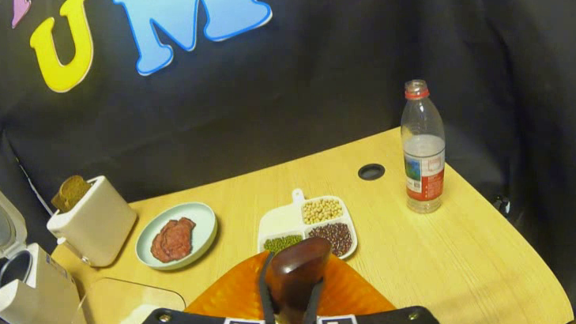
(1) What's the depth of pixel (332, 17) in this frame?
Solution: 41.6 cm
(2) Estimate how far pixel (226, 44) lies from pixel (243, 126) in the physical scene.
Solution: 20.5 cm
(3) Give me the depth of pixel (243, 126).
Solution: 54.8 cm
